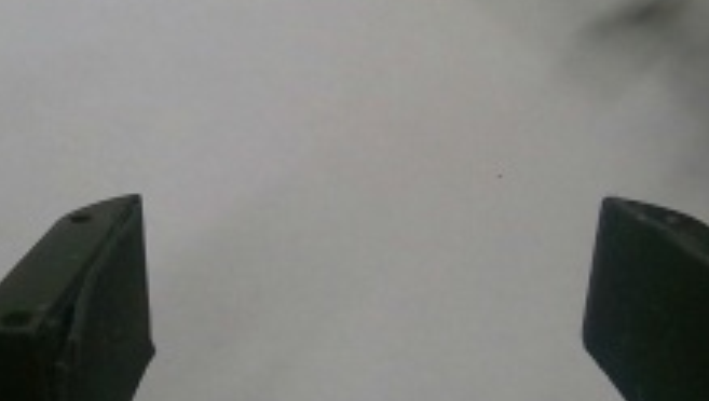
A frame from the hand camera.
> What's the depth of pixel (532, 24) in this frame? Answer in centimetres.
Around 31.2 cm.
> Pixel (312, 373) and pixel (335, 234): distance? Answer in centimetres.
About 4.5 cm, straight-line.
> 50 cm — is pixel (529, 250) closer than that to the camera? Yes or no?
Yes.
